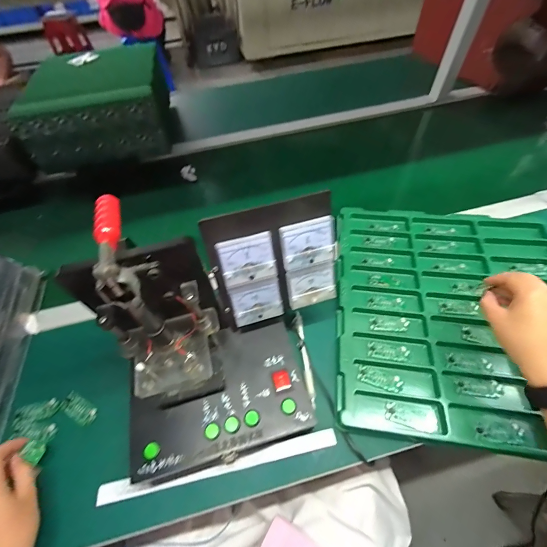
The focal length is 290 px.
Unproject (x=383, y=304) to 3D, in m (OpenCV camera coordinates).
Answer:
(0.178, 0.049, 0.478)

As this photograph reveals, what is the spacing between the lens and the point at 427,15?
981mm

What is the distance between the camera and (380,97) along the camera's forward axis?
43.26 inches

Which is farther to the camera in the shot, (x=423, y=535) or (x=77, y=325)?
(x=423, y=535)

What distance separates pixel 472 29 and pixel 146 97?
794 millimetres

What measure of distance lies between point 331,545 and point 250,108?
111.8 cm

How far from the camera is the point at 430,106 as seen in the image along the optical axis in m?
0.86

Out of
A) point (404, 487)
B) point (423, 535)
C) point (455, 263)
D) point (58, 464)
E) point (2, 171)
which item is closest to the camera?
point (58, 464)

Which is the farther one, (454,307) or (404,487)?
(404,487)

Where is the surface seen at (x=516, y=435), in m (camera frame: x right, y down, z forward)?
(0.296, 0.197, 0.367)

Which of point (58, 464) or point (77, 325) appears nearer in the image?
point (58, 464)

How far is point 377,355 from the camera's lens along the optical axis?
16.93 inches

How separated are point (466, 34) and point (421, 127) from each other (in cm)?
24.0

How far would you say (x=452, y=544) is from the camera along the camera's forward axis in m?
0.83

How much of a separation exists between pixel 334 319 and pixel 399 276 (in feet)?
0.47

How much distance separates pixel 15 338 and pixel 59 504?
25.5 centimetres

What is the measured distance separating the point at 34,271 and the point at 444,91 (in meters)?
1.10

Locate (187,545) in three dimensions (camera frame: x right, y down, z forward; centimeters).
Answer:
(-12.8, 40.3, 44.5)

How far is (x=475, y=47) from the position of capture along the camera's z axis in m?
0.81

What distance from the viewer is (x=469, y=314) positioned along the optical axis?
1.509 feet

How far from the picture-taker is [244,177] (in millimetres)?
1142

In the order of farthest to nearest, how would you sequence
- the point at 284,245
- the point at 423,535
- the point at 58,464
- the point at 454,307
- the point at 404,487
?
the point at 404,487 > the point at 423,535 > the point at 454,307 > the point at 58,464 > the point at 284,245

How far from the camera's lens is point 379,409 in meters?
0.39
